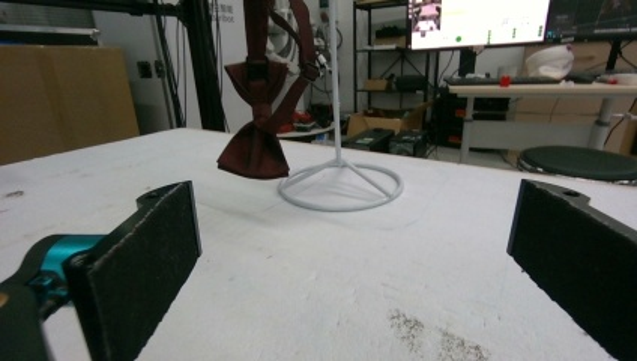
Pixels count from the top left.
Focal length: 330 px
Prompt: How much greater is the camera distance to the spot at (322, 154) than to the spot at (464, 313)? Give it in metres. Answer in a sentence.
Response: The front-to-back separation from the spot at (464, 313) back to the spot at (322, 154) is 0.31 meters.

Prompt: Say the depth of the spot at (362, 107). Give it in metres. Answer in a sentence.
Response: The estimated depth of the spot at (362, 107) from the camera is 3.52 meters.

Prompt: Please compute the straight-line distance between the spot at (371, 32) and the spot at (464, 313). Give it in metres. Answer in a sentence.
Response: The 3D distance between the spot at (371, 32) and the spot at (464, 313) comes to 3.41 meters.

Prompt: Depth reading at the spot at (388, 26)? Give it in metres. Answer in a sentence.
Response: The spot at (388, 26) sits 2.99 meters from the camera.

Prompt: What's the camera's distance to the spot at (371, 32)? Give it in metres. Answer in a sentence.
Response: In camera coordinates, the spot at (371, 32) has a depth of 3.20 meters.

